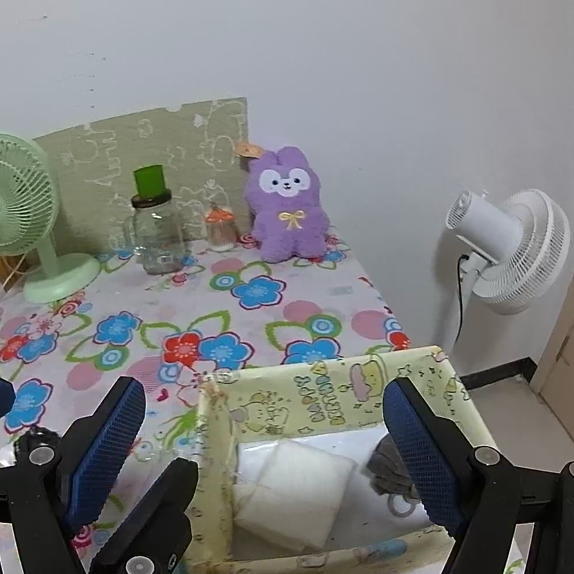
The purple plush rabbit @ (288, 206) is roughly 12.4 centimeters across.
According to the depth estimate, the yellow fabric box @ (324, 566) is 13.7 centimeters from the camera.
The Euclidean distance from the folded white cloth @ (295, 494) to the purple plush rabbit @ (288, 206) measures 47.0 centimeters.
